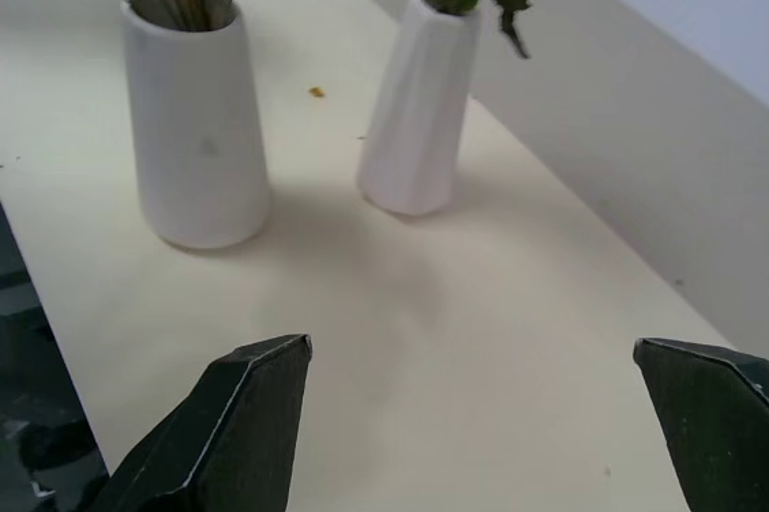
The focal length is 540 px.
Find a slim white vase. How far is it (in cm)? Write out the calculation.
Location: (417, 104)
Edge pixels: (398, 212), (438, 11)
Apparent size = sqrt((438 - 398)**2 + (212 - 11)**2) = 205 px
Actual size ~ 14.6 cm
Depth = focal length * actual size / apparent size = 540 * 14.6 / 205 = 38.5 cm
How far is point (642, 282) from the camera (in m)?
0.46
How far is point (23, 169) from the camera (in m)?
0.36
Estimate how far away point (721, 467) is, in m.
0.08
